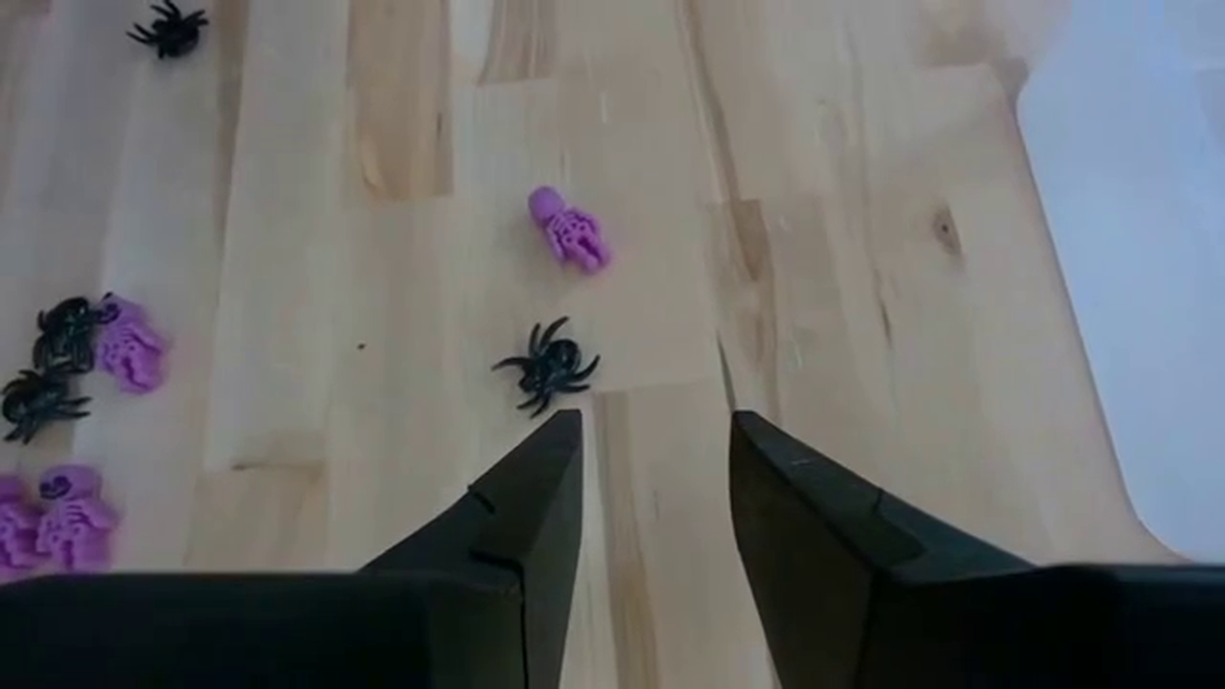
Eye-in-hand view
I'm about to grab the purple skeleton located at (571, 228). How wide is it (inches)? It's about 0.7 inches across.
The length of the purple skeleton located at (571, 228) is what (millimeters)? Looks like 35 millimeters.
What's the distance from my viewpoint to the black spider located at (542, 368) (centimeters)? Looks like 20.5 centimeters.
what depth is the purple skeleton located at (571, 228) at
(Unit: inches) 8.3 inches from the camera.
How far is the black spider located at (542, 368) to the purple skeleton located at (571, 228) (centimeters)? Close to 4.8 centimeters.
